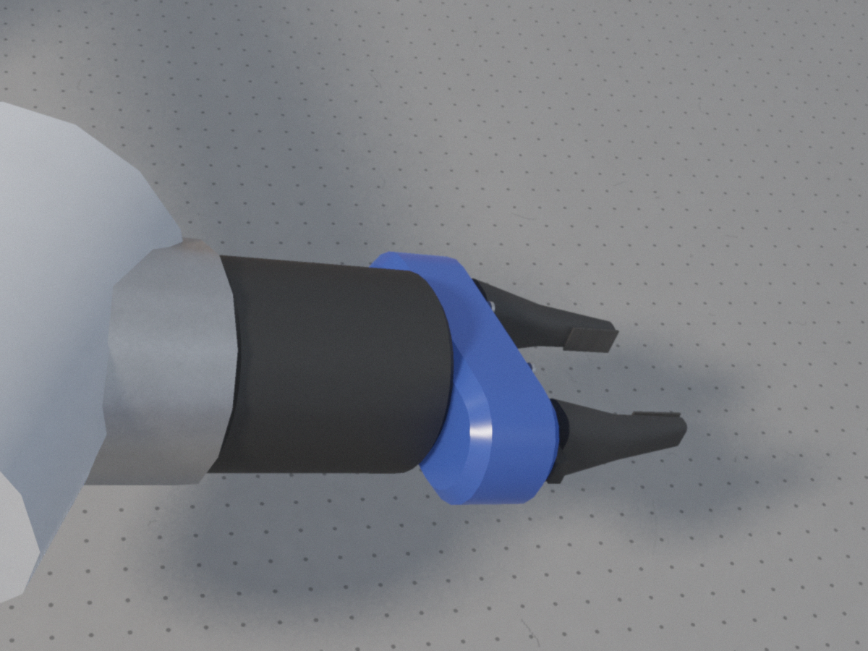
Question: From the camera, how far is the surface at (687, 369) in cm?
Answer: It's 72.0 centimetres away.

Question: From the camera, how far is the surface at (390, 252) in cm?
Answer: It's 51.5 centimetres away.

Question: From the camera, how far is the surface at (469, 509) in cm?
Answer: It's 63.2 centimetres away.

Question: From the camera, how far is the surface at (67, 385) in cm?
Answer: It's 38.3 centimetres away.

Question: From the camera, how far is the surface at (731, 260) in cm?
Answer: It's 78.6 centimetres away.

Question: From the camera, how far is the surface at (122, 493) in cm?
Answer: It's 60.2 centimetres away.

Question: In this picture, how far from the camera is the surface at (759, 325) in cm?
Answer: The surface at (759, 325) sits about 75.4 centimetres away.

Question: Not the pixel distance, the real one: how far is the surface at (687, 369) from the surface at (390, 252) in cm?
Answer: Just about 25.4 centimetres.

